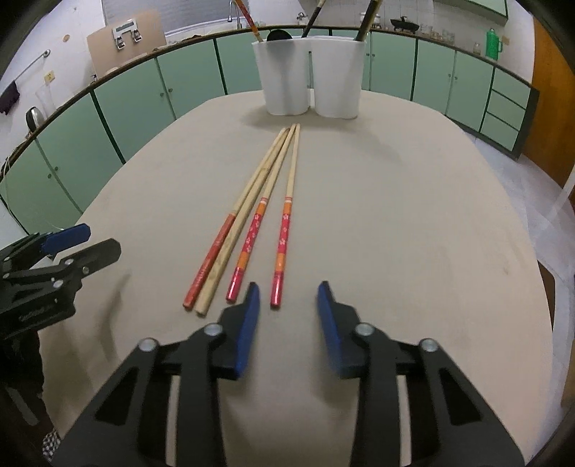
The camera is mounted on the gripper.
### What's the camera's distance to point (x=194, y=267)? Use a full sentence.
As far as I can tell, point (x=194, y=267) is 145 millimeters from the camera.

### How far away from the viewer does point (x=304, y=333) sit? Tell me briefly.
The z-distance from the camera to point (x=304, y=333) is 112 millimeters.

### What's the depth to point (x=259, y=406)? Tell me briefly.
Point (x=259, y=406) sits 87 millimeters from the camera.

### Guess how far point (x=307, y=412) is from the lens. Use a full sentence.
Seen from the camera, point (x=307, y=412) lies at a depth of 83 millimeters.

